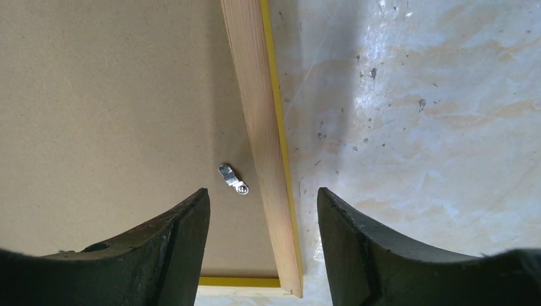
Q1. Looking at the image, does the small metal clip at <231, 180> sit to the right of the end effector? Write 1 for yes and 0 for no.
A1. 0

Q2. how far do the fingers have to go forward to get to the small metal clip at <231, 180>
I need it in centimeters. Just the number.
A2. 1.6

